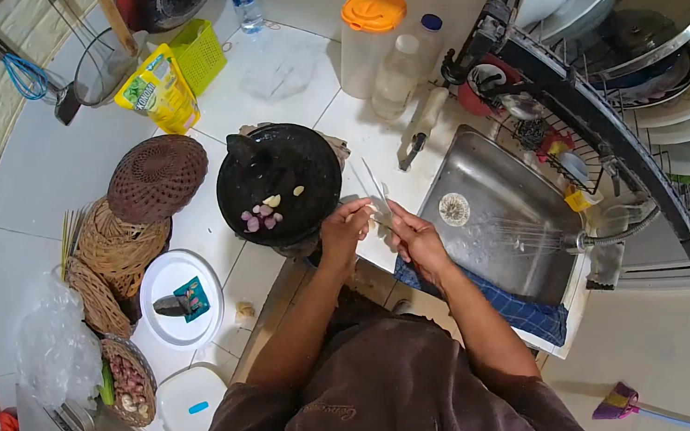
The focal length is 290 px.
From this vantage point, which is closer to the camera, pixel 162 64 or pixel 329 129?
pixel 162 64

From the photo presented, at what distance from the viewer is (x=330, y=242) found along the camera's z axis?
446 millimetres

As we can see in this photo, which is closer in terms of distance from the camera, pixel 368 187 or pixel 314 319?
pixel 314 319

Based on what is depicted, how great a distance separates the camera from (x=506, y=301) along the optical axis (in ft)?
1.850

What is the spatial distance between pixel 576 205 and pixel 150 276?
1077 millimetres

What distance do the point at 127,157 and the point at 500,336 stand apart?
804 mm

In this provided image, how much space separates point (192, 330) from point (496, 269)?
78.8 cm

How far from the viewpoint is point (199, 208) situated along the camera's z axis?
0.578 metres

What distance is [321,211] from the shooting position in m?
0.552

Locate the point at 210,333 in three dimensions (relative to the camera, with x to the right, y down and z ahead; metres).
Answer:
(-0.282, 0.238, 0.508)

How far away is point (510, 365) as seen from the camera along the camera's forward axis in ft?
1.026

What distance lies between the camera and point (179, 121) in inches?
21.67

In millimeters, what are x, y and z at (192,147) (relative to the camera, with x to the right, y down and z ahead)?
(-352, -161, 580)

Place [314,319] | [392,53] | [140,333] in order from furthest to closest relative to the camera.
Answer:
[140,333] > [392,53] > [314,319]

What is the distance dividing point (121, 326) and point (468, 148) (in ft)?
3.174

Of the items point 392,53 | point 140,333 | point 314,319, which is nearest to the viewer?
point 314,319

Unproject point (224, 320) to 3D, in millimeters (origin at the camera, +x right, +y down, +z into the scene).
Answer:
(-251, 213, 527)

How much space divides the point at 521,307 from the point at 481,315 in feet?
1.007

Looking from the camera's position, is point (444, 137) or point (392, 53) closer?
point (392, 53)

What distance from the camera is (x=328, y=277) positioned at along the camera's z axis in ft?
1.383

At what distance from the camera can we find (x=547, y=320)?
54.9 centimetres

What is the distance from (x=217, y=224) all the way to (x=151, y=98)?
12.38 inches

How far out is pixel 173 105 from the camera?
51.1cm
